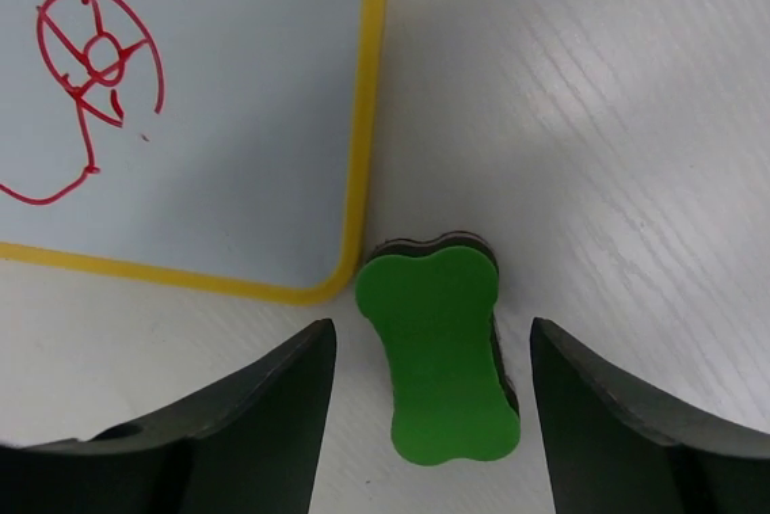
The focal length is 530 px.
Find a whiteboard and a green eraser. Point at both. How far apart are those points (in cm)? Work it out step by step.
Whiteboard: pixel (204, 90), depth ≈ 15.3 cm
Green eraser: pixel (437, 351), depth ≈ 16.4 cm
Difference across the image ≈ 10.3 cm
Depth difference = 16.4 − 15.3 = 1.1 cm
Straight-line distance = √(difference across the image² + depth difference²) = √(10.3² + 1.1²) = 10.4 cm
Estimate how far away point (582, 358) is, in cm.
11.4
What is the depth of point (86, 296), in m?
0.17
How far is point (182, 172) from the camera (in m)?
0.16
